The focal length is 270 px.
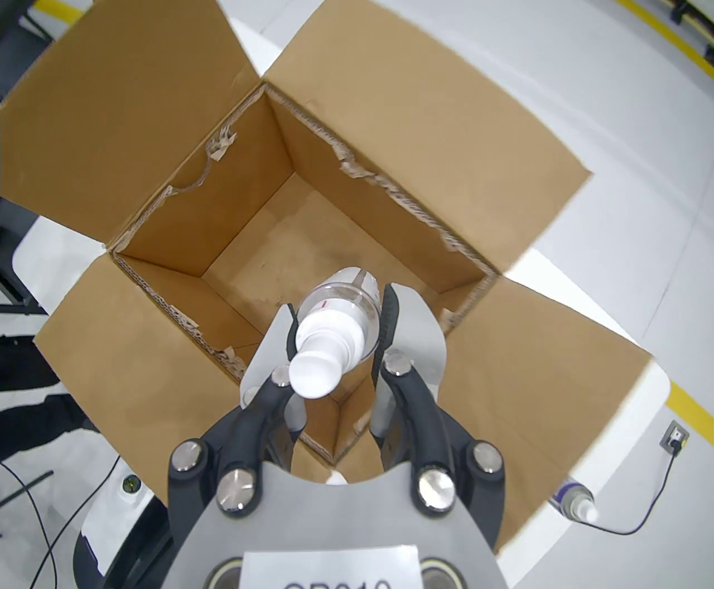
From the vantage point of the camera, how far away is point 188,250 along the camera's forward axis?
34.4 centimetres

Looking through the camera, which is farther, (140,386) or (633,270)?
(633,270)

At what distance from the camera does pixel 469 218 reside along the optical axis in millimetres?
248

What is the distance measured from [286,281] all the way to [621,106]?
172.4 centimetres

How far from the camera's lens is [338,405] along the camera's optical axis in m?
0.373

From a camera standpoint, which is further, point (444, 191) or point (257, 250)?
point (257, 250)

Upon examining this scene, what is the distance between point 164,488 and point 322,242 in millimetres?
324

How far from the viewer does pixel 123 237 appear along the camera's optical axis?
262mm

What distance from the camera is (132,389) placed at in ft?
0.780

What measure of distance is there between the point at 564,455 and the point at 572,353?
0.245ft

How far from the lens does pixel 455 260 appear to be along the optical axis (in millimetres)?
274

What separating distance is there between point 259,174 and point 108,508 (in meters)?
0.865

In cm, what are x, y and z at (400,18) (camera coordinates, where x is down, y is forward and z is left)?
(-26.1, 24.1, -5.1)

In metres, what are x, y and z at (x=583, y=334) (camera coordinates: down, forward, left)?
(0.035, 0.200, -0.183)

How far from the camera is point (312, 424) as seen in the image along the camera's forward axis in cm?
27.1

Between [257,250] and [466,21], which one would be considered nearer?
[257,250]

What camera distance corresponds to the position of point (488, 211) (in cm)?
24.5

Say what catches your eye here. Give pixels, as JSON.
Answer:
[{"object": "clear spray bottle", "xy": [334, 320]}]
